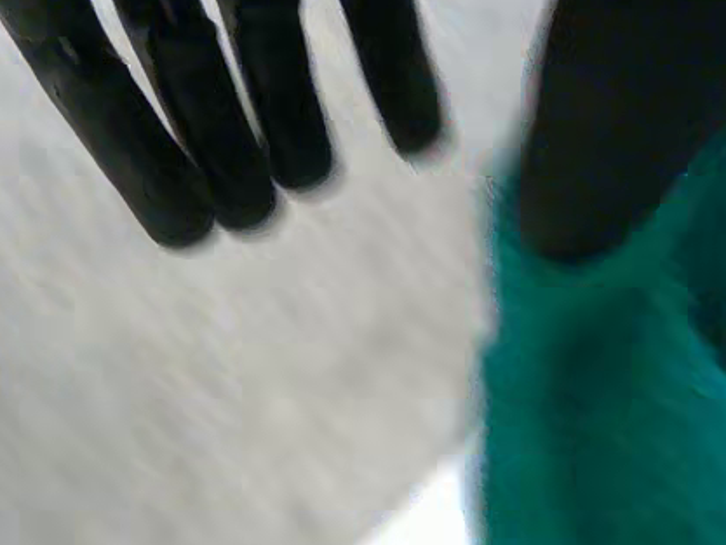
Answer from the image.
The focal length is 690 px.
If I'm looking through this camera, how far away is the surface at (80, 188) in cm?
62.6 centimeters
Camera distance of the surface at (490, 114) in cm?
73.1 centimeters
In this photo, does the surface at (13, 521) lie less than 40 centimeters from the point the shot was taken from? Answer yes or no.
No
How much farther from the camera is the surface at (450, 401) than the surface at (30, 526) in cm?
11.8 centimeters
How far are the surface at (305, 354) and the surface at (80, 188) from each other in cm?
26.3 centimeters
Distance from the surface at (490, 114) to the surface at (30, 526) in cm?
60.9 centimeters
